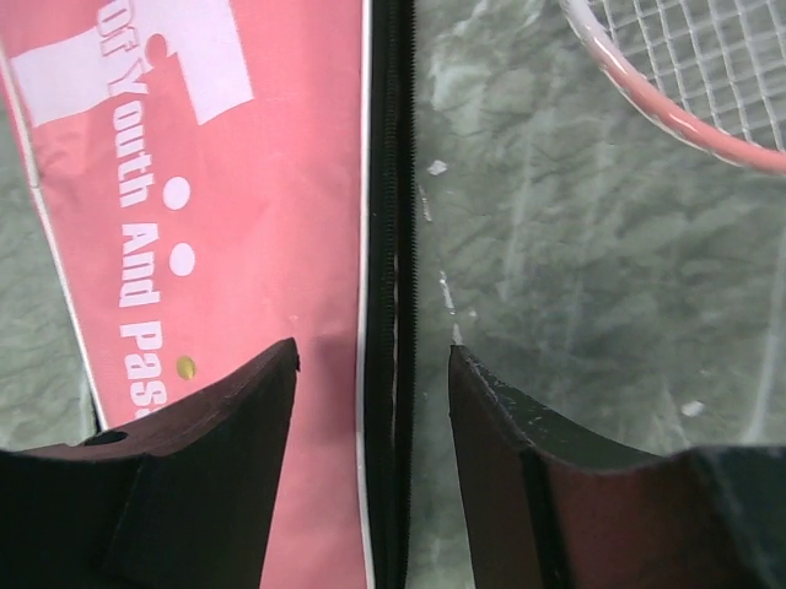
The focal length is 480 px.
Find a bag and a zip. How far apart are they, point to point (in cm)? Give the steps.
Bag: at (214, 146), depth ≈ 16.6 cm
Zip: at (391, 342), depth ≈ 17.5 cm
Gap across the image ≈ 9.2 cm
Depth gap = 17.5 - 16.6 = 0.9 cm
Straight-line distance = √(gap across the image² + depth gap²) = √(9.2² + 0.9²) = 9.2 cm
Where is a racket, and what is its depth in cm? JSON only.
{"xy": [700, 64], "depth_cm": 18.5}
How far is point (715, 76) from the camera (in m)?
0.185
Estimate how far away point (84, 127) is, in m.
0.187
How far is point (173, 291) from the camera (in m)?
0.172
